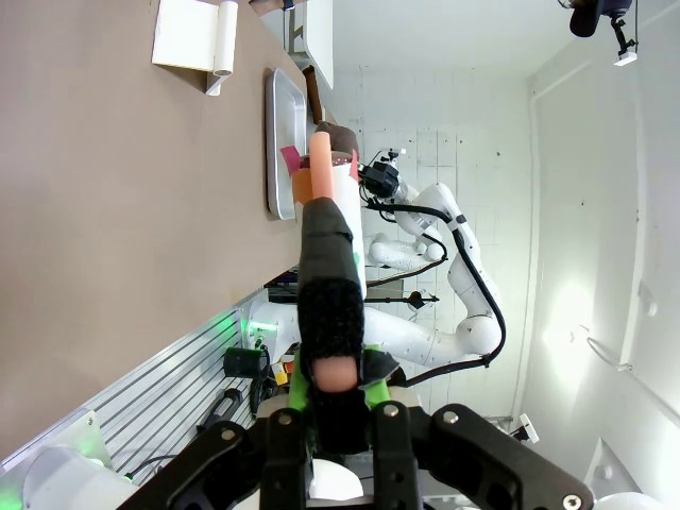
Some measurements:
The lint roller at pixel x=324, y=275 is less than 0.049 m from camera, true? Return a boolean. false
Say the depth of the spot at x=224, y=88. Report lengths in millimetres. 579 mm
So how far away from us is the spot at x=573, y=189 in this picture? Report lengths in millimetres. 2785 mm
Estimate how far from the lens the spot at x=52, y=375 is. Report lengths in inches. 10.0 in
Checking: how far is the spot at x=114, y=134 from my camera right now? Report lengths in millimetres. 327 mm
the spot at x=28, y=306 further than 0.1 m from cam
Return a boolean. true
